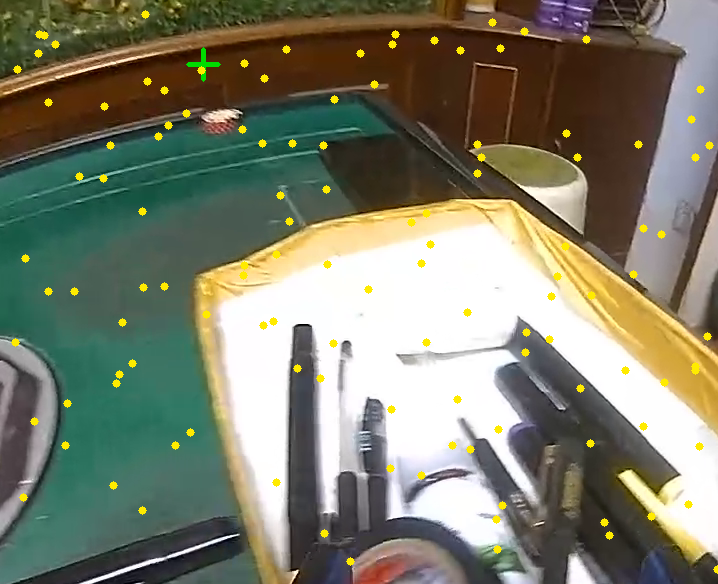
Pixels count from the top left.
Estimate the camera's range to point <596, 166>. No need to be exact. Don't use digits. One thousand four hundred ninety-six millimetres.
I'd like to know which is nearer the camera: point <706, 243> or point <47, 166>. Point <47, 166>.
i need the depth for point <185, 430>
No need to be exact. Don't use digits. Two hundred seventy-one millimetres.
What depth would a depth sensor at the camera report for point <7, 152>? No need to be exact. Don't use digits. One thousand one hundred eight millimetres.
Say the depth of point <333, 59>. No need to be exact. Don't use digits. One thousand two hundred eighty-seven millimetres.
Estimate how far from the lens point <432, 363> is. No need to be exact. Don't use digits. Two hundred ninety millimetres.
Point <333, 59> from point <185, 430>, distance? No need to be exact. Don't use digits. One thousand one hundred sixty-five millimetres.
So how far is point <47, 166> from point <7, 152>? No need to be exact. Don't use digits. Seven hundred one millimetres.
